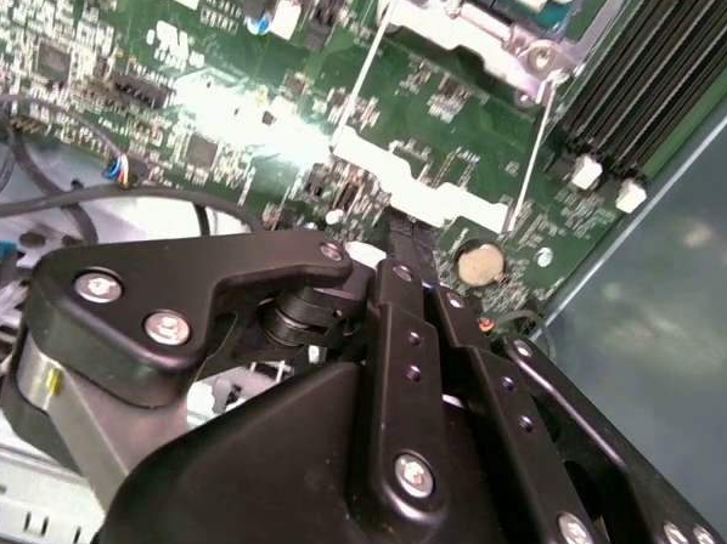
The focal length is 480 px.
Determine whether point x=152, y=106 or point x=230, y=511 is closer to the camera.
Point x=230, y=511.
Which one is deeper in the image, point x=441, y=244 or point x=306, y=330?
Point x=441, y=244.
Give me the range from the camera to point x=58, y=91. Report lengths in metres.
Approximately 0.179m.
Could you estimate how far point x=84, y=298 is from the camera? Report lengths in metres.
Approximately 0.067m.
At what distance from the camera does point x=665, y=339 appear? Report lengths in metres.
Approximately 0.156m.
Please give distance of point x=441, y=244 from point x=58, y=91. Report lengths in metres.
Approximately 0.160m.
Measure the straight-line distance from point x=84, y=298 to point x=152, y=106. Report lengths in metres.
Approximately 0.135m.
